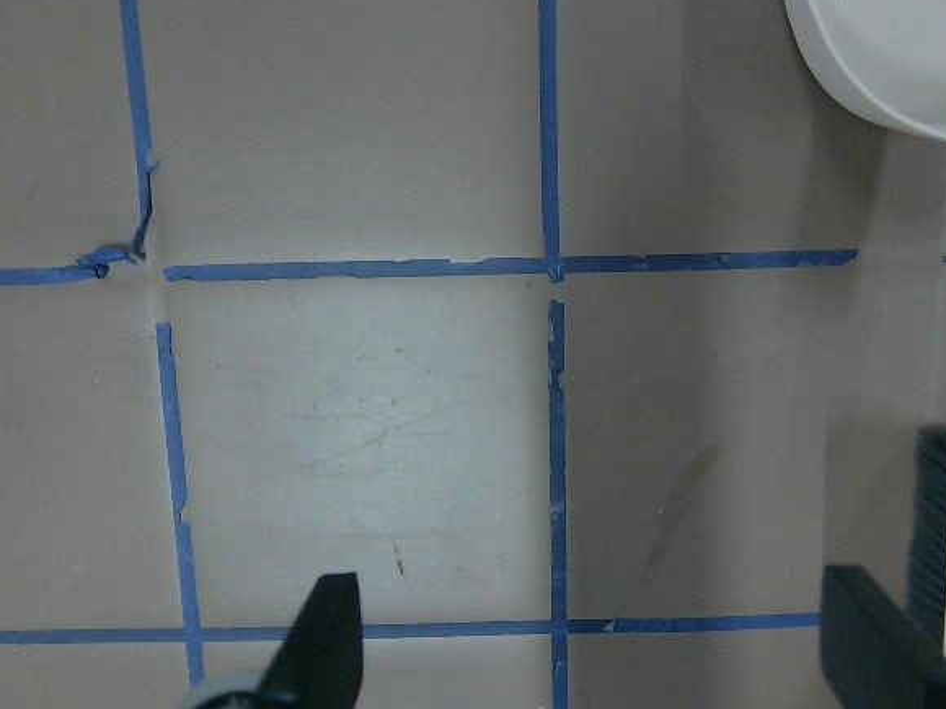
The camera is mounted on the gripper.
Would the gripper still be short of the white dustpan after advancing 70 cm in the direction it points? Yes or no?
No.
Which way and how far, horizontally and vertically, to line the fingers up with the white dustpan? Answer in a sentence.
The sideways and vertical offset from the gripper's axis to the white dustpan is 21.2 cm to the right and 19.9 cm up.
